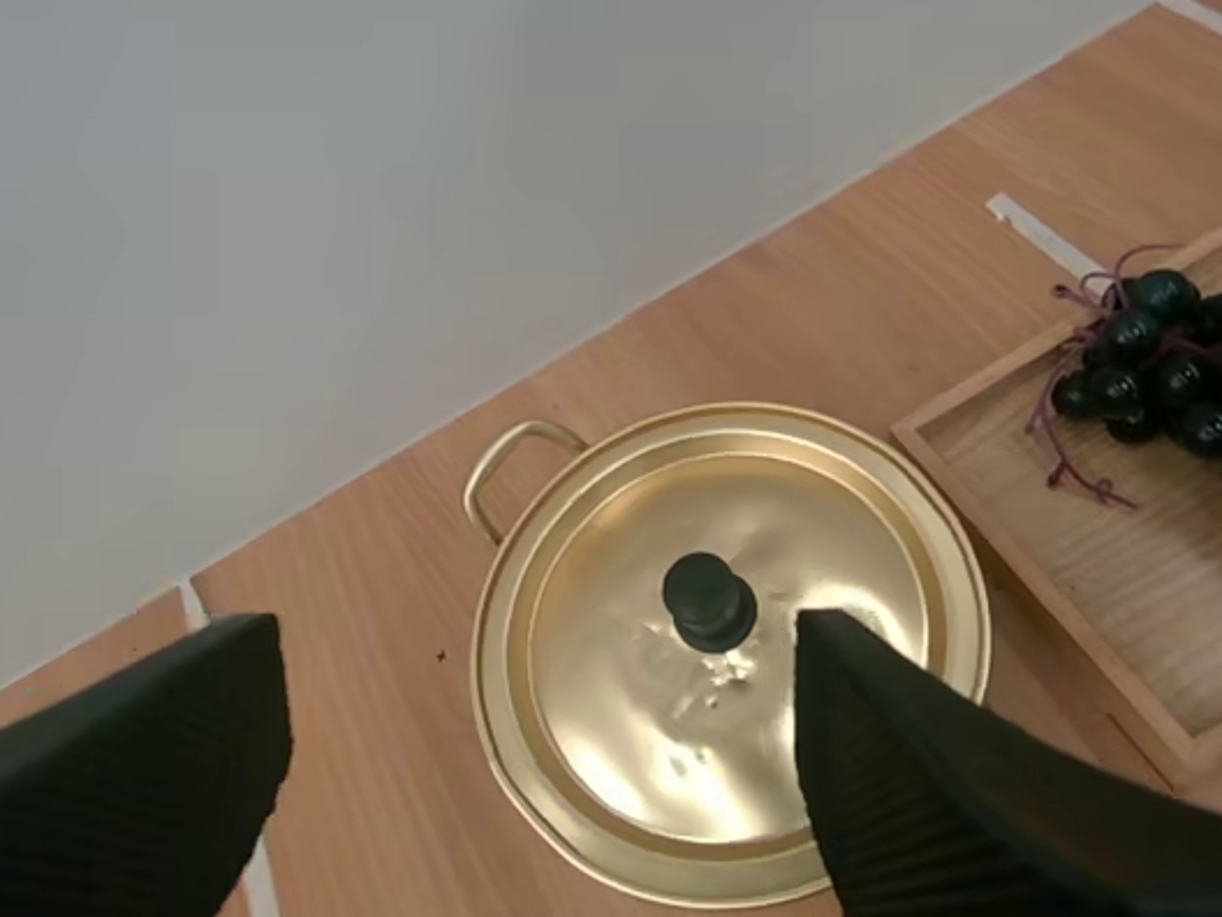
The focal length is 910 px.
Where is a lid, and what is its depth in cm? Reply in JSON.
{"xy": [804, 570], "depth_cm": 29.6}
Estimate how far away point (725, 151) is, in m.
0.429
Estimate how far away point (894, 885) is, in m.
0.081
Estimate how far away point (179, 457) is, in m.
0.406
